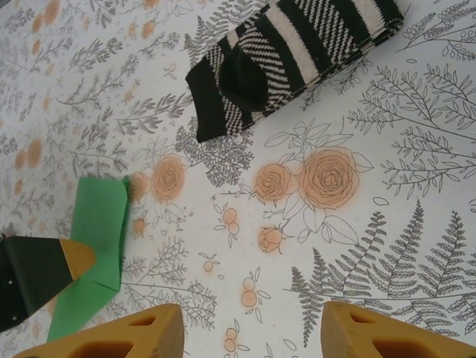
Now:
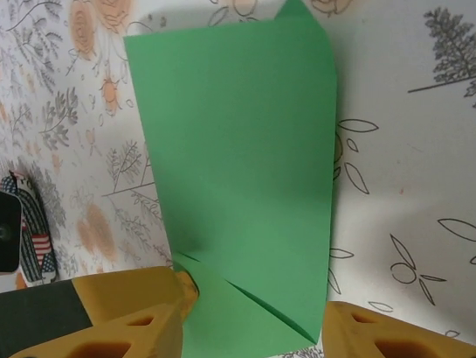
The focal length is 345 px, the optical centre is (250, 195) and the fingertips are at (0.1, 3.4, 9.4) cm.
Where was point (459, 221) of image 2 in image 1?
[290, 341]
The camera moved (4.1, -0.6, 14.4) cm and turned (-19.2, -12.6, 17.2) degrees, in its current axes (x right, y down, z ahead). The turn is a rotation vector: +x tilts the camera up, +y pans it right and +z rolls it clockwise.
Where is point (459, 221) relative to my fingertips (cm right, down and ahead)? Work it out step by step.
Match in image 1: (290, 341)
Lens distortion: small
With the camera's turn undone = (290, 341) rotated by (19.2, 12.6, -17.2) degrees = (388, 194)
Shift in x = 388 - 459 = -71 px
Pixels from centre = 388 - 250 = 138 px
Depth = (focal length * move right - pixels from centre * move ahead) / shift = (345 * 4.1 - 138 * 14.4) / (-71) = (1414.5 - 1987.2) / (-71) = -572.7 / (-71) = 8.1 cm
Right of the camera = (x - centre x) * depth / focal length = (459 - 250) * 8.1 / 345 = 4.9 cm
Down from the camera = (y - centre y) * depth / focal length = (221 - 195) * 8.1 / 345 = 0.6 cm
From the fingertips = (right, down, depth) - fingertips = (4.9, 0.6, 8.1) - (0.1, 3.4, 9.4) = (4.8, -2.8, -1.3) cm
Between the fingers? no
